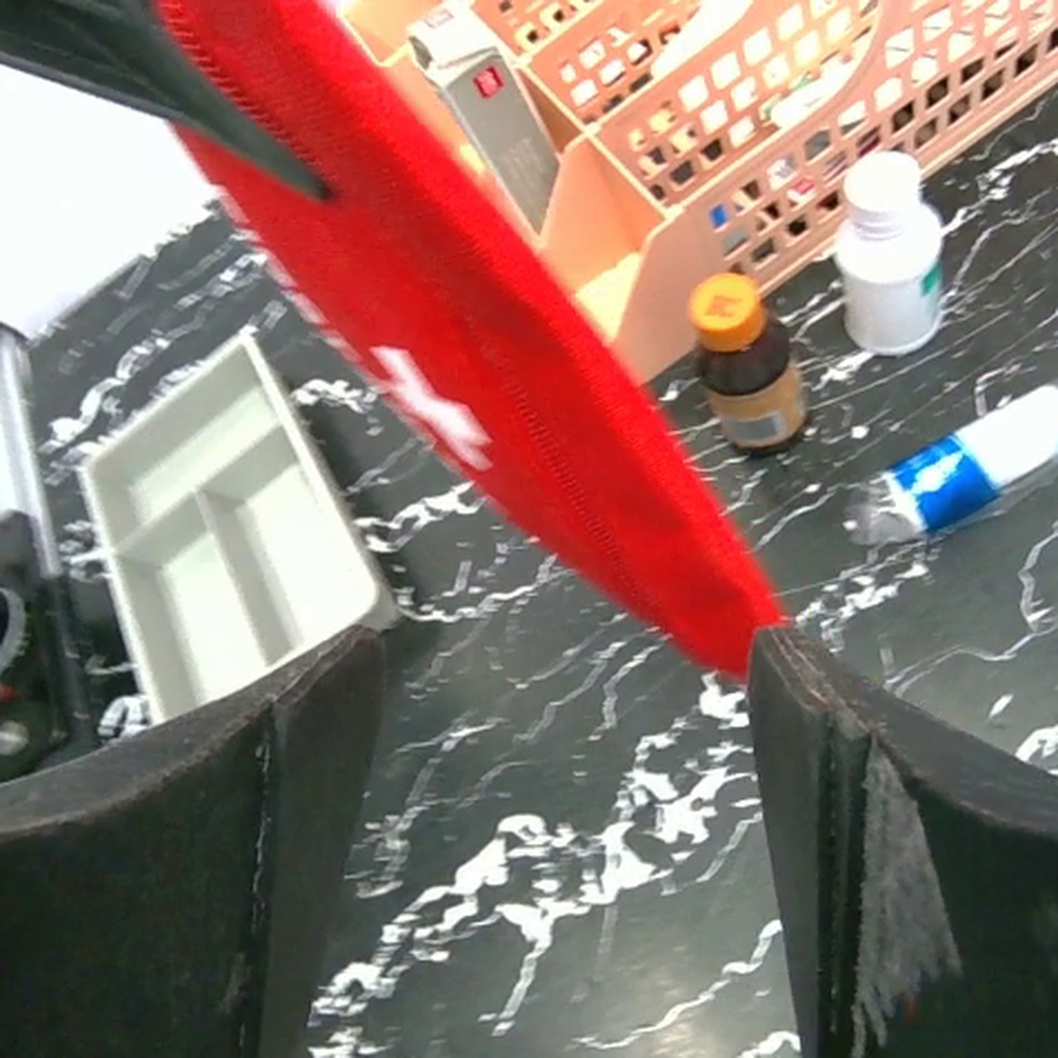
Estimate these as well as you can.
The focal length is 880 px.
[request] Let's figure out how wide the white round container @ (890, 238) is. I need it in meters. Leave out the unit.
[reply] 0.045
